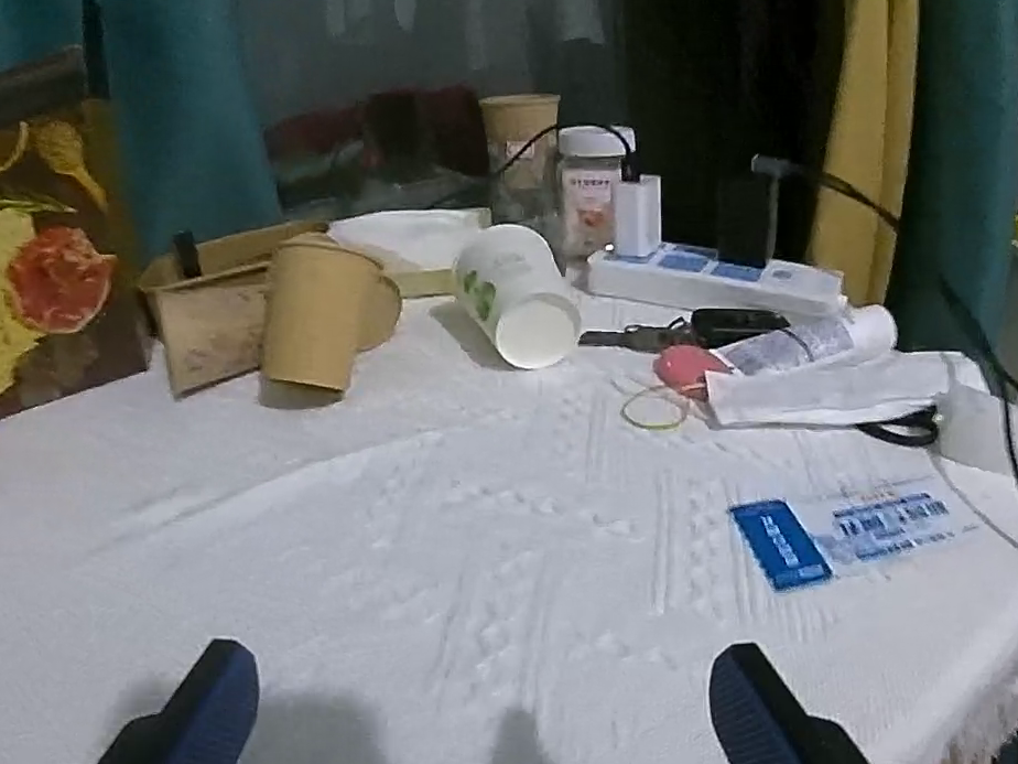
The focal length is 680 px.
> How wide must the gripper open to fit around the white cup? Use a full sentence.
The real width of the white cup is roughly 6.0 cm.
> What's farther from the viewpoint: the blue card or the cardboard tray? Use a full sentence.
As for the blue card and the cardboard tray, the farther away is the cardboard tray.
